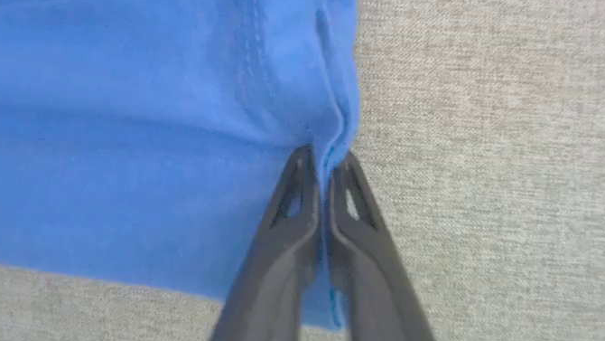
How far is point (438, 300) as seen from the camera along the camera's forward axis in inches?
5.52

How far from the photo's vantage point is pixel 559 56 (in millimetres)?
127

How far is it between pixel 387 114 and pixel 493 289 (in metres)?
0.061

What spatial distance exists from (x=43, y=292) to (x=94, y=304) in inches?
0.75

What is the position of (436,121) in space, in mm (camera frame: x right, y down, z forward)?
(40, -15, 132)

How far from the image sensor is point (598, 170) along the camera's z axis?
0.130 metres

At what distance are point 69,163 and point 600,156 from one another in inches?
6.34

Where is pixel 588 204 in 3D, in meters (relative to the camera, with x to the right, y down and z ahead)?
(0.084, 0.010, 0.132)

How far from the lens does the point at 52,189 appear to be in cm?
14.3

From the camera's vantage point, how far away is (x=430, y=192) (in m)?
0.135

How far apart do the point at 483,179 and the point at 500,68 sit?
0.033 m

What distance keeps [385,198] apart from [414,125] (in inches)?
0.94

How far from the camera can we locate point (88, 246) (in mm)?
143

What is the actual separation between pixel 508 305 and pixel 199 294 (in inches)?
3.68

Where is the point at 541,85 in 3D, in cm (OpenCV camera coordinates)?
(7.0, -2.5, 12.8)

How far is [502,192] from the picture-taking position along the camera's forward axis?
13.3 centimetres

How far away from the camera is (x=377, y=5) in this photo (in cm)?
13.0

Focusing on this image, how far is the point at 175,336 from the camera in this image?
0.153 meters
